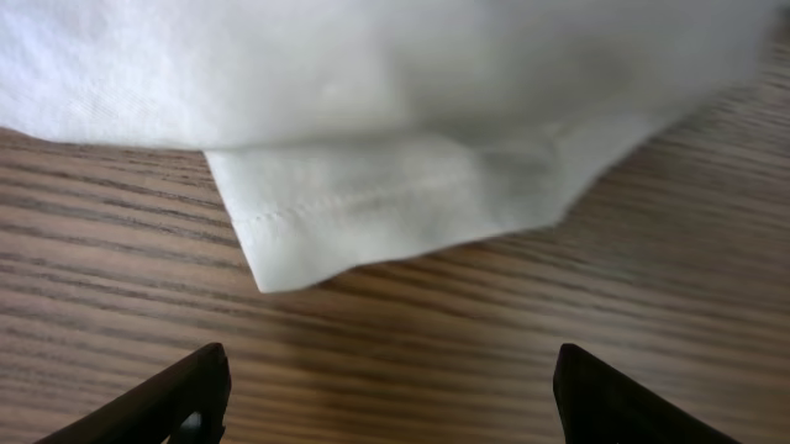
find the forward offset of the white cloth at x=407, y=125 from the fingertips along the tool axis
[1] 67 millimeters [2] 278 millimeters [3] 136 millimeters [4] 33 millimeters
4
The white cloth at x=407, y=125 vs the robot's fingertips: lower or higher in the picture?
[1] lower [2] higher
2
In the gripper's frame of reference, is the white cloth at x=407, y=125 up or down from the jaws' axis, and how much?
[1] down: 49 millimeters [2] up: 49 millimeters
2
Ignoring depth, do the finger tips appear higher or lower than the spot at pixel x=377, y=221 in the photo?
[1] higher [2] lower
2
